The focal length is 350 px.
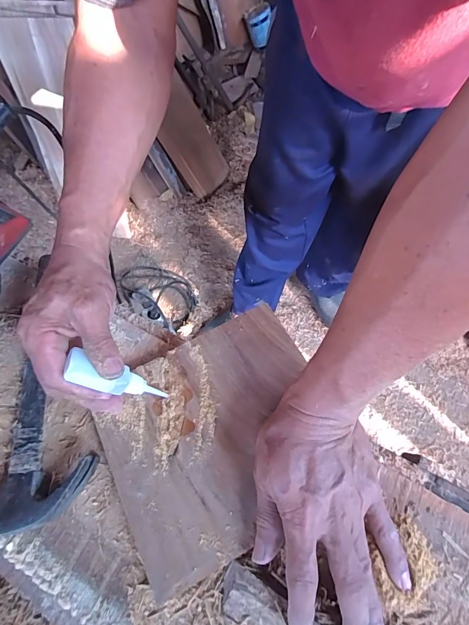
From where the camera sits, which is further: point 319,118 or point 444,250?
point 319,118

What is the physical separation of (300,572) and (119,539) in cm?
15.5

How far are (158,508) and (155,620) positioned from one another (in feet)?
0.257

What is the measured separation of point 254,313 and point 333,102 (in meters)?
0.339

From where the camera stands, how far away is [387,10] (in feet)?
0.759

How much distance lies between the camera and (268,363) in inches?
13.13

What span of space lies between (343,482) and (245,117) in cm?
155.3

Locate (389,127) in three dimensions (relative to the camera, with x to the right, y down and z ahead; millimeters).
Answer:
(222, -265, 503)

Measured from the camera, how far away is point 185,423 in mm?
317

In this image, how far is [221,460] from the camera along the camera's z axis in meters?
0.302

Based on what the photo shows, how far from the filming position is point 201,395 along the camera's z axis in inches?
12.80

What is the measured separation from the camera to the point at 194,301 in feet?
3.615

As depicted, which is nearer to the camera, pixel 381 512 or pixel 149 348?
pixel 381 512

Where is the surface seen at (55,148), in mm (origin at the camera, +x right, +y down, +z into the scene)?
(-549, -503, 1075)

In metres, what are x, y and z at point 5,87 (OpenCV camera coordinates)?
(-0.644, -0.633, 0.985)

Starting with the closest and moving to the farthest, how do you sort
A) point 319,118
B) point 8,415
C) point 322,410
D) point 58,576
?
1. point 322,410
2. point 58,576
3. point 8,415
4. point 319,118

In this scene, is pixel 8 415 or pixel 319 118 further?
pixel 319 118

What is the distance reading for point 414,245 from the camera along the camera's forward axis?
0.165 metres

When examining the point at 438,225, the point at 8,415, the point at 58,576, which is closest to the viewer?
the point at 438,225

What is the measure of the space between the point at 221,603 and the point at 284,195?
59.0cm

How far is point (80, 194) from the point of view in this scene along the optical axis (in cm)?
29.8

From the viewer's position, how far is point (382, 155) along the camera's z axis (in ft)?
1.838

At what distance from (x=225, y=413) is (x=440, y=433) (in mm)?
849
